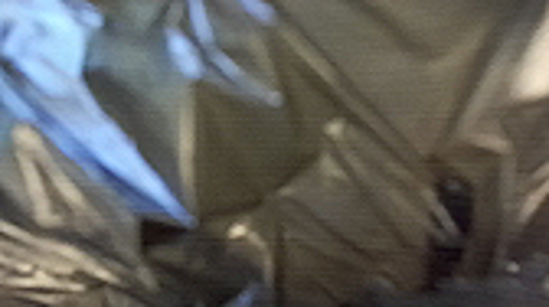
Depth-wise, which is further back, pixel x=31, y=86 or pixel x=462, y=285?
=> pixel x=31, y=86
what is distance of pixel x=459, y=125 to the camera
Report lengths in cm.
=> 14.8
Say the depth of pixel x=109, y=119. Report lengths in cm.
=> 15.1
